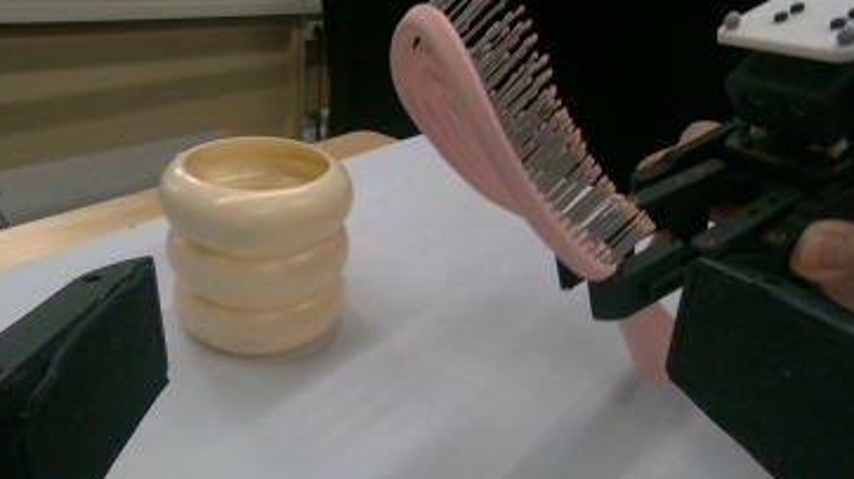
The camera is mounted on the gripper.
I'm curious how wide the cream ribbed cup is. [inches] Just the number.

3.9

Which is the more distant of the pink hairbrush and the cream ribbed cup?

cream ribbed cup

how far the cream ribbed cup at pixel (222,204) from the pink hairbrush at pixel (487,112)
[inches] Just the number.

5.5

